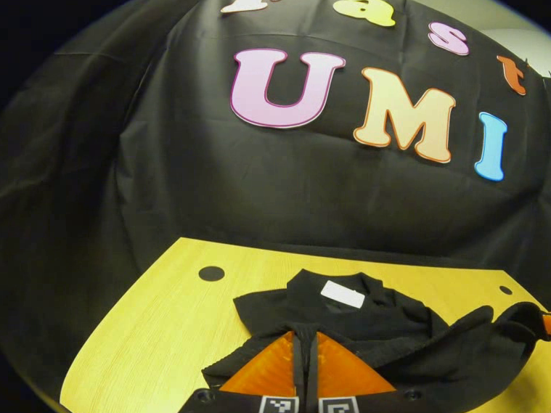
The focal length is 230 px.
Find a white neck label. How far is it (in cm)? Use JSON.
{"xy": [343, 294], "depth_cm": 41.0}
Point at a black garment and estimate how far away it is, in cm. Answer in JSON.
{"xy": [369, 326], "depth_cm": 32.5}
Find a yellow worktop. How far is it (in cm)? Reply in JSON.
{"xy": [149, 356], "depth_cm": 19.2}
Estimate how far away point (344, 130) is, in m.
0.545
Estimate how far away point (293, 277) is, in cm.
43.0
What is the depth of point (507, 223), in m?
0.670
